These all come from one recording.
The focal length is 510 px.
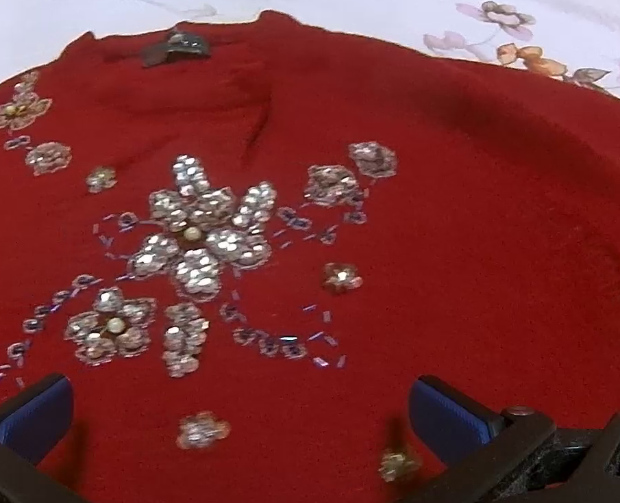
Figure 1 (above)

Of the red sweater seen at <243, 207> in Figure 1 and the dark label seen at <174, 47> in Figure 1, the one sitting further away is the dark label.
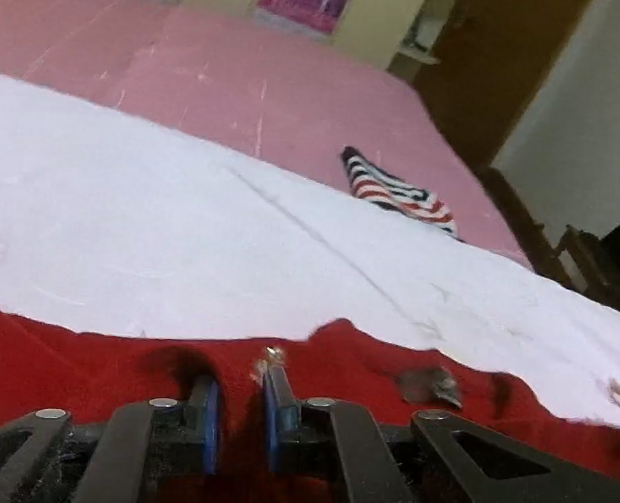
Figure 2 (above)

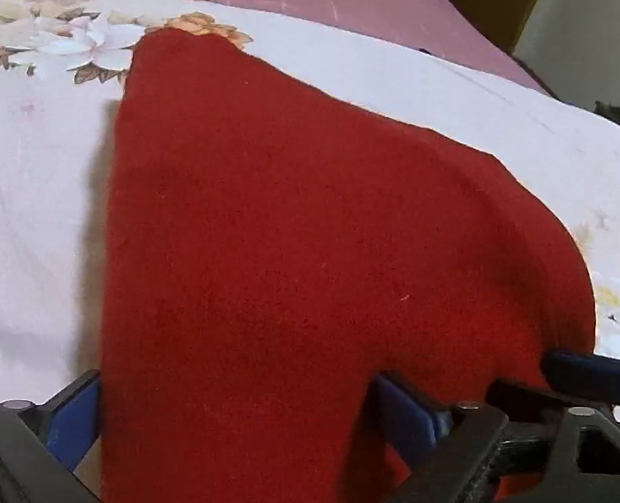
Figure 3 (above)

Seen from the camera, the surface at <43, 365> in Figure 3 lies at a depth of 0.148 m.
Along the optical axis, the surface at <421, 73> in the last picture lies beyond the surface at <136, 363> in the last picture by 0.315 m.
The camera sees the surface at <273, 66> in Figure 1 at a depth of 0.262 m.
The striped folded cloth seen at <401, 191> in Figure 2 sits 1.039 m from the camera.
